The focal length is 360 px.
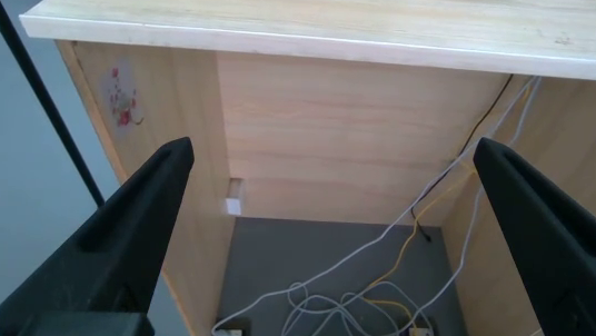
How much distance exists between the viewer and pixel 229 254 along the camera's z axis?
1.20m

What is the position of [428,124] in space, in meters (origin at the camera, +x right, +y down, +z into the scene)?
(0.351, -0.118, 0.982)

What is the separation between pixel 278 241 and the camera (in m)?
1.25

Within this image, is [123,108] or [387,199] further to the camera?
[387,199]

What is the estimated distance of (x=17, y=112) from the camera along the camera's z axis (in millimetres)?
1633

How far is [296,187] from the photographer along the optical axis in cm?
118.1

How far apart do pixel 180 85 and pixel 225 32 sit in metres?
0.36

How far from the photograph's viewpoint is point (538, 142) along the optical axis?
2.724 feet

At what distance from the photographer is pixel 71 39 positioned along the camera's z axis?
30.6cm

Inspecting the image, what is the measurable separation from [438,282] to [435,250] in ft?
0.35

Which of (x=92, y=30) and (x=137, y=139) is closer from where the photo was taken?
(x=92, y=30)

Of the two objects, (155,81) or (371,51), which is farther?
(155,81)

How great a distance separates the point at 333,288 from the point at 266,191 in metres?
0.37

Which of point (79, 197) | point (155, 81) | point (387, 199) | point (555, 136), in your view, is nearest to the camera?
point (155, 81)

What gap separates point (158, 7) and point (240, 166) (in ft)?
2.67

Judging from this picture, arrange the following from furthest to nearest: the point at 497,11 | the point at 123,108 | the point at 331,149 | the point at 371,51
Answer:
the point at 331,149, the point at 123,108, the point at 497,11, the point at 371,51

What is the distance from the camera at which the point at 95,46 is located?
370mm

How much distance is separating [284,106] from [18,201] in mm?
1082

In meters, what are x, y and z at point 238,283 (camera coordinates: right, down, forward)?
(-0.179, 0.351, 1.149)

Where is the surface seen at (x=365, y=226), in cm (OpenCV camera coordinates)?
(23.6, 20.2, 129.1)

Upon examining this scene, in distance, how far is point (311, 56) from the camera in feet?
0.99

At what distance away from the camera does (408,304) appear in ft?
3.72

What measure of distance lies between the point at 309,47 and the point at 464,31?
5.54 inches
